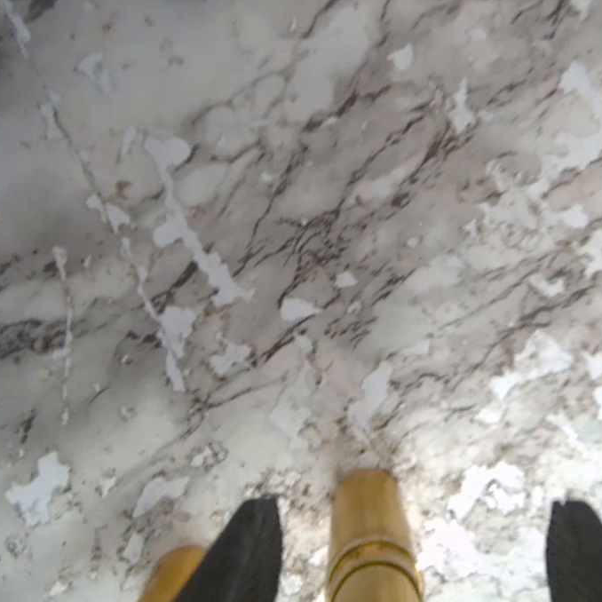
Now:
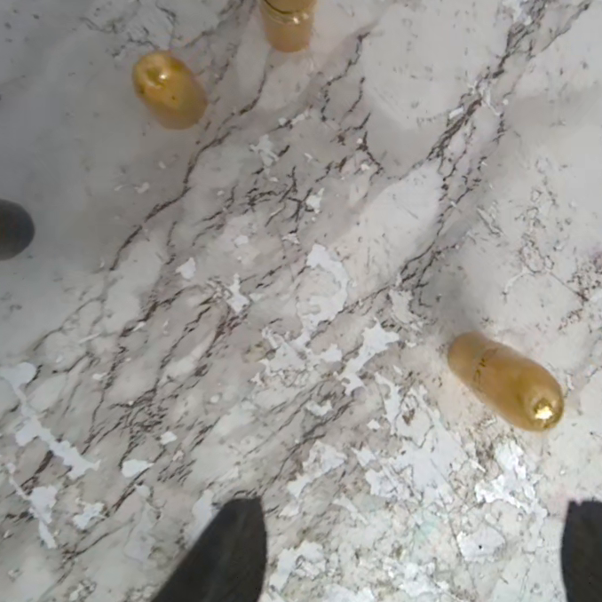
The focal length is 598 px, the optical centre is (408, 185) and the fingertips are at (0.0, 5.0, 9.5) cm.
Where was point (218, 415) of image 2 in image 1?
[414, 266]
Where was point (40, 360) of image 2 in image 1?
[197, 138]
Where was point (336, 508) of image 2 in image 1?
[549, 426]
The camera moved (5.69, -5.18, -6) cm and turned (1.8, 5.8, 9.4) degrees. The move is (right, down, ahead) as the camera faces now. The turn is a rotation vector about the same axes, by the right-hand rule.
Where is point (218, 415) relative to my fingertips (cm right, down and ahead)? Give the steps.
Same point in image 1: (414, 266)
Lens distortion: small
With the camera's turn undone = (414, 266) rotated by (-1.8, -5.8, -9.4) degrees = (368, 288)
Shift in x = 368 - 218 = 150 px
Pixels from centre = 368 - 408 = -40 px
Depth = (focal length * move right - pixels from centre * move ahead) / shift = (598 * 5.69 - (-40) * (-6)) / 150 = (3402.62 - 240) / 150 = 3162.62 / 150 = 21.1 cm
Right of the camera ~ -6.7 cm
Down from the camera ~ 7.6 cm
Offset = (right, down, depth) - fingertips = (-6.7, 7.6, 21.1) - (0.0, 5.0, 9.5) = (-6.7, 2.6, 11.6) cm
Between the fingers? no
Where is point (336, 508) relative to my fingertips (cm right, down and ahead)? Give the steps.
Same point in image 1: (549, 426)
Lens distortion: small
With the camera's turn undone = (549, 426) rotated by (-1.8, -5.8, -9.4) degrees = (526, 421)
Shift in x = 526 - 336 = 190 px
Pixels from centre = 526 - 408 = 118 px
Depth = (focal length * move right - pixels from centre * move ahead) / shift = (598 * 5.69 - 118 * (-6)) / 190 = (3402.62 - (-708)) / 190 = 4110.62 / 190 = 21.6 cm
Right of the camera ~ -2.6 cm
Down from the camera ~ 10.9 cm
Offset = (right, down, depth) - fingertips = (-2.6, 10.9, 21.6) - (0.0, 5.0, 9.5) = (-2.6, 5.9, 12.1) cm
Between the fingers? no
